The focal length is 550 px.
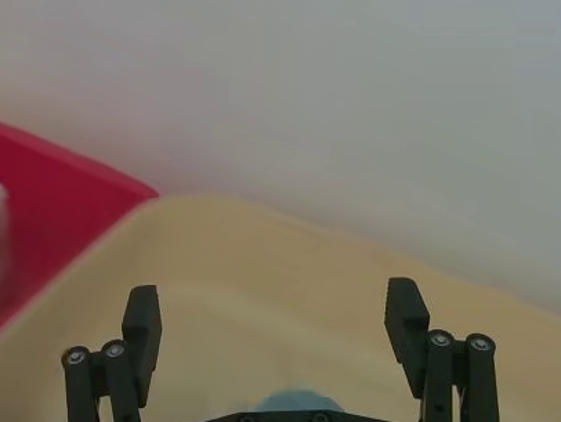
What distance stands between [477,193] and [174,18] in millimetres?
221

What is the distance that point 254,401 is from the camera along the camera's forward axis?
29.7 centimetres

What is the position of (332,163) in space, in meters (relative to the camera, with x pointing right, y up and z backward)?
(0.034, 0.032, -0.365)

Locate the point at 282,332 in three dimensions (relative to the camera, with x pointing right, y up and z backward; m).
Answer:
(0.001, -0.073, -0.332)

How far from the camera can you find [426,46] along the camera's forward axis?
30.0 centimetres

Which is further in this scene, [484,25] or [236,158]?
[236,158]

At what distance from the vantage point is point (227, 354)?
1.031 feet

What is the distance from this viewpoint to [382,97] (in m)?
0.33

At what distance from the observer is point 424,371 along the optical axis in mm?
149

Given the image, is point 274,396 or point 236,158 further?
point 236,158

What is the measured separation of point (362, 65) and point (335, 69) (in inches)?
0.68

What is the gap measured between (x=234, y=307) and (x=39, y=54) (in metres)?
0.24

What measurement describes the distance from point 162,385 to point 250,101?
18.4 centimetres

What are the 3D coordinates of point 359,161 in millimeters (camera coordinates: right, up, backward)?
(51, 33, -357)

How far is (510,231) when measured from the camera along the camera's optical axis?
0.34 m

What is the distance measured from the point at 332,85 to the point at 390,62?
0.04 m

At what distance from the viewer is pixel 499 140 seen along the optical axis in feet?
1.03

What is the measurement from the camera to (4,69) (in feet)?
1.34

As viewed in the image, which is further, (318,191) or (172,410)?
(318,191)

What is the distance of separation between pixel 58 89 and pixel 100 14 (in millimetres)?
76

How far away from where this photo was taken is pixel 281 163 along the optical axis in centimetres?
37.9
